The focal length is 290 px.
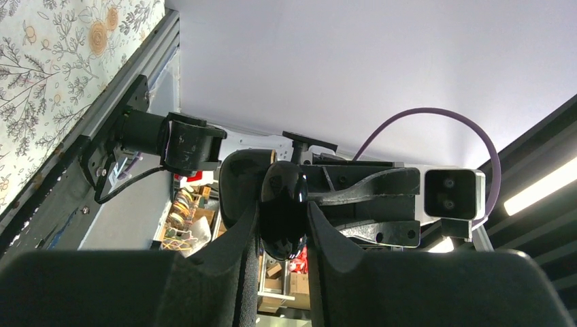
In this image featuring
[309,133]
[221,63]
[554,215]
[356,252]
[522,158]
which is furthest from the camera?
[522,158]

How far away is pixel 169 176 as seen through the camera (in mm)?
849

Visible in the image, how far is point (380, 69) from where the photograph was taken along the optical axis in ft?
2.29

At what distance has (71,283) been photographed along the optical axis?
3.1cm

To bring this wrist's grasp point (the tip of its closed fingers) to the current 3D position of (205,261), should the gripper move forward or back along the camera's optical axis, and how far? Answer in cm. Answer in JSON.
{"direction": "back", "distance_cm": 7.6}

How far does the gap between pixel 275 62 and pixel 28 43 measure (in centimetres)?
51.5

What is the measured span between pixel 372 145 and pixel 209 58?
1.716 feet

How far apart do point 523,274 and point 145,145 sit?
47.0cm

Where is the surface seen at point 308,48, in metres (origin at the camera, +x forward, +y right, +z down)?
(0.670, 0.043, -0.270)

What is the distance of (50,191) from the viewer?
12.28 inches

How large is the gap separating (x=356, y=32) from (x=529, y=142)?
2.05 m

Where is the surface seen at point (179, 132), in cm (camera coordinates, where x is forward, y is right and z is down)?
(41.8, -15.7, -4.9)

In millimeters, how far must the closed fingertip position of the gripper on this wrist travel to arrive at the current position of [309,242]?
36

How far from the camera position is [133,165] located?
521mm

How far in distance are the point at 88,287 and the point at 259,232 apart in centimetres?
9.1

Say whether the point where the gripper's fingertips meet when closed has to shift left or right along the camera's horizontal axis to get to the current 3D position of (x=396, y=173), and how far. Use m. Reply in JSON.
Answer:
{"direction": "right", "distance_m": 0.084}

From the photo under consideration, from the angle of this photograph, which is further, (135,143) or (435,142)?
(435,142)

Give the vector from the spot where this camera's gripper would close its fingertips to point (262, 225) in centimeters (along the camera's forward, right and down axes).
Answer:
(-1.7, -1.0, 0.8)

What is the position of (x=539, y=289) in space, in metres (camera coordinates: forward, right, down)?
(0.032, 0.027, 0.013)

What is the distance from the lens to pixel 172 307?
1.50 inches

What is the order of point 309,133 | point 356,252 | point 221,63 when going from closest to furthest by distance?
point 356,252, point 221,63, point 309,133

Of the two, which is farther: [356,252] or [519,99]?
[519,99]

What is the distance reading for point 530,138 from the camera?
2006 millimetres

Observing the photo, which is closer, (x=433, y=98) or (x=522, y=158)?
(x=433, y=98)

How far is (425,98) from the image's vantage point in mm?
752

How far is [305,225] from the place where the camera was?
5.18 inches

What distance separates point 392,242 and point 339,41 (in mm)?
549
